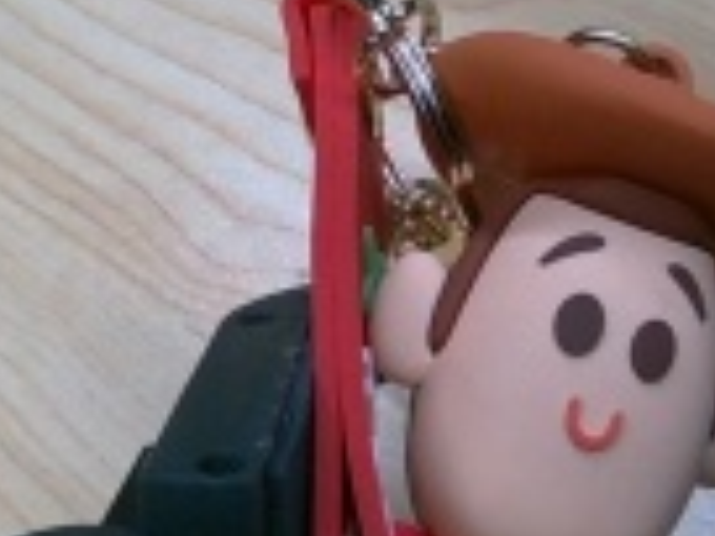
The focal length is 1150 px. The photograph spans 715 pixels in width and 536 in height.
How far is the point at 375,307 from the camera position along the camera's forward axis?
93 millimetres

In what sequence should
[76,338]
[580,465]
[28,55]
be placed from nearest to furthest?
[580,465]
[76,338]
[28,55]

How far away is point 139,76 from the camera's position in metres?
0.190

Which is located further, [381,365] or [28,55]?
[28,55]

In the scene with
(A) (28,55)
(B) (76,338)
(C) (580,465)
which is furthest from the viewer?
(A) (28,55)

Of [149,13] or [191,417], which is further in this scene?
[149,13]

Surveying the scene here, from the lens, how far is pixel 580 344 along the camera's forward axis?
8.0cm

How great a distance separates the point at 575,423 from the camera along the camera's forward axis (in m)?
0.079

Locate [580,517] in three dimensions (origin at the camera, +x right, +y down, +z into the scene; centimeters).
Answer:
(1.6, 1.8, 8.0)

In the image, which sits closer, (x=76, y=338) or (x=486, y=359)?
(x=486, y=359)

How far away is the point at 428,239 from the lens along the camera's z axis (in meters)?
0.096

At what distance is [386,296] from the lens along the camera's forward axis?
0.093m

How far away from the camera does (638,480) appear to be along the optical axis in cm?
8.0

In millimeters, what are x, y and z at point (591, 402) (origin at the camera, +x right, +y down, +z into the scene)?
(17, 10, 79)

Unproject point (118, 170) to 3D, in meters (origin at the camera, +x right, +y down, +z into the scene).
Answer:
(-0.036, -0.014, 0.178)

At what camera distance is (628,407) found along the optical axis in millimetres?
79

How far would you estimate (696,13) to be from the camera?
0.187m

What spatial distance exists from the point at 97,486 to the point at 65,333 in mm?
25

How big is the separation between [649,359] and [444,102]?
26mm

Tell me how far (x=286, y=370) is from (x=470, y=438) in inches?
0.58

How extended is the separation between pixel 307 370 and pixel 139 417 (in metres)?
0.068

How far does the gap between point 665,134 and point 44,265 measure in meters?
0.111
